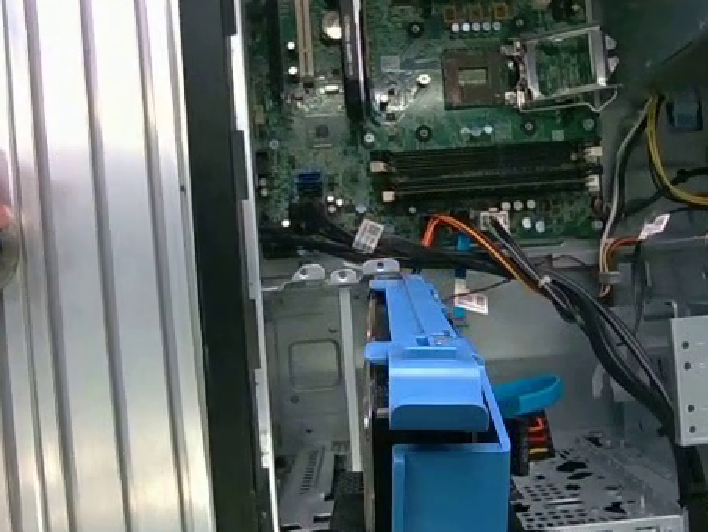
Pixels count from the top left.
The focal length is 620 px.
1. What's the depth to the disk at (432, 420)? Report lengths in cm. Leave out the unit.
10.8
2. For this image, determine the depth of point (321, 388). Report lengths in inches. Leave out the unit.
17.6
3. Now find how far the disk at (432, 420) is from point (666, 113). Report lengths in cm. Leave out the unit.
42.3
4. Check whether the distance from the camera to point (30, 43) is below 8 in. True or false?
false
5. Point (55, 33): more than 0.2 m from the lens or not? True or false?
true
